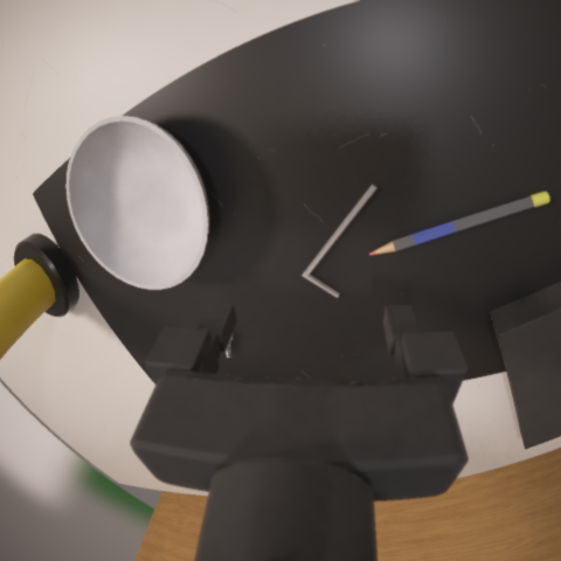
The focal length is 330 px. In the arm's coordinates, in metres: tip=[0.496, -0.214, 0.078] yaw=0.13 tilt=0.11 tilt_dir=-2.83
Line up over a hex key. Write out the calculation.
Hex key: at (334, 239)
Going straight down, the gripper lands at: (329, 241)
Offset right in the image ≈ 0.003 m
Offset up in the image ≈ 0.002 m
Image right, in the arm's axes = (cos(yaw), sin(yaw)) = (cos(0.13), sin(0.13)) = (0.992, 0.130)
Image up, in the arm's axes = (-sin(yaw), cos(yaw)) = (-0.130, 0.992)
Move = offset right × image right + offset up × image up = 0.003 × (0.992, 0.130) + 0.002 × (-0.130, 0.992) = (0.003, 0.002) m
New position = tip + move = (0.496, -0.214) + (0.003, 0.002) = (0.499, -0.212) m
Distance to move = √(0.003² + 0.002²) = 0.004 m
Already lined up (within 0.02 m)? 0.004 < 0.02, so yes
